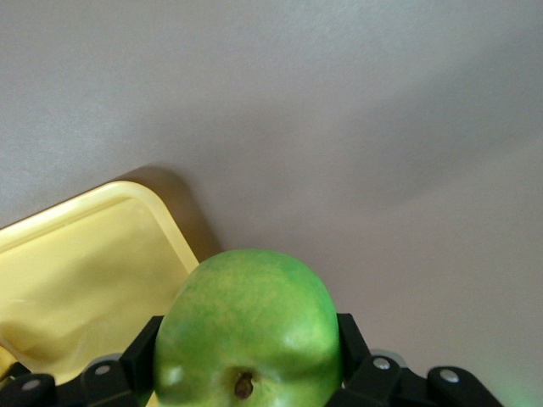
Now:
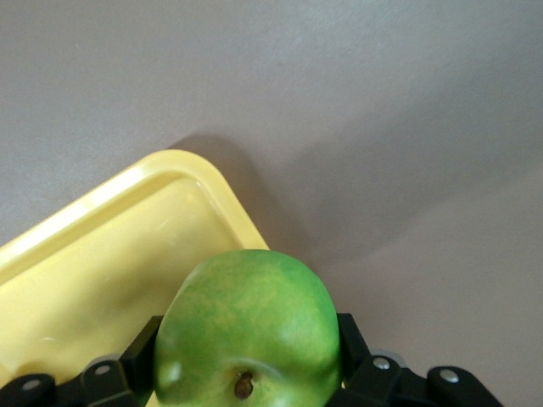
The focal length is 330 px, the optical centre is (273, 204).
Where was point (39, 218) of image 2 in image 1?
[19, 213]
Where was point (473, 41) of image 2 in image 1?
[360, 125]
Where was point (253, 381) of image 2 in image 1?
moved
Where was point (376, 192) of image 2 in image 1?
[283, 222]
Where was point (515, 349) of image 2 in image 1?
[381, 344]
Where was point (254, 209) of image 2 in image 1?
[190, 225]
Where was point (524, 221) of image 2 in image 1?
[392, 255]
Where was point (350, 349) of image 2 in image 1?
on the gripper
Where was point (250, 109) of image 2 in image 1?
[192, 153]
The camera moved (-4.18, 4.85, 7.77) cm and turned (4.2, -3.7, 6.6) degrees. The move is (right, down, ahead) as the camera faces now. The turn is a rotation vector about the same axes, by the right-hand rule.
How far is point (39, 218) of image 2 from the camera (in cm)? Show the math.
In image 1: (19, 213)
Lens distortion: small
Without the rotation = (19, 213) rotated by (-4.2, 3.7, -6.6) degrees = (53, 263)
Shift in y = 263 - 218 = 45 px
Pixels from centre = 263 - 204 = 59 px
Depth = (focal length × move down - pixels from centre × move ahead) / shift = (330 × 4.85 - 59 × 7.77) / 45 = (1600.5 - 458.43) / 45 = 1142.07 / 45 = 25.4 cm
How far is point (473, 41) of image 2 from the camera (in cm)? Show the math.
In image 1: (360, 125)
Lens distortion: small
Without the rotation = (360, 125) rotated by (-4.2, 3.7, -6.6) degrees = (373, 138)
Shift in x = 373 - 473 = -100 px
Pixels from centre = 373 - 273 = 100 px
Depth = (focal length × move right - pixels from centre × move ahead) / shift = (330 × (-4.18) - 100 × 7.77) / (-100) = (-1379.4 - 777) / (-100) = -2156.4 / (-100) = 21.6 cm
